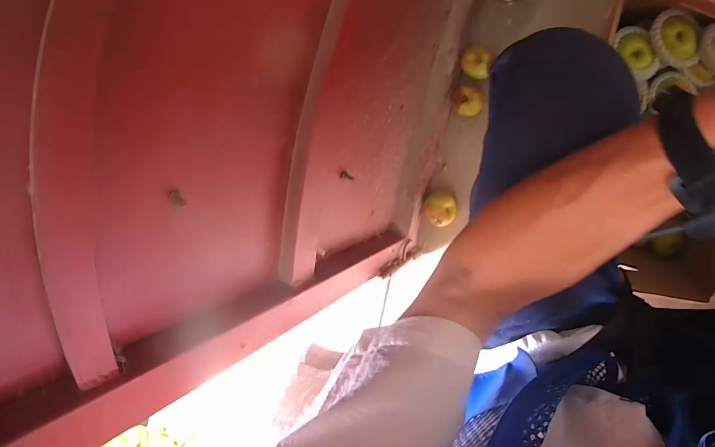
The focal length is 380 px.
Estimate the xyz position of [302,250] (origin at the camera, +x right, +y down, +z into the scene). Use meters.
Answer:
(-0.072, 0.035, 0.493)

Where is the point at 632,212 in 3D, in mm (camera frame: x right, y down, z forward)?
(132, -4, 148)

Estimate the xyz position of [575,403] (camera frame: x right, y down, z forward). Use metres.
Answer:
(0.168, 0.156, 0.252)

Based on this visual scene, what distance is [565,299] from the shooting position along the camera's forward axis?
0.306 m

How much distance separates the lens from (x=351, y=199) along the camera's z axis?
0.594 metres

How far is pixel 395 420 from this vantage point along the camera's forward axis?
0.633ft

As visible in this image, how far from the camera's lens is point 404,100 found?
0.631 m

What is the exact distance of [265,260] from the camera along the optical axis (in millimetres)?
472

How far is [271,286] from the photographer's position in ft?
1.606

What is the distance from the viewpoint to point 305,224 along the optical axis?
0.481m

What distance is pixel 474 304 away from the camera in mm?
233

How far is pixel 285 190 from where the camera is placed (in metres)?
0.471
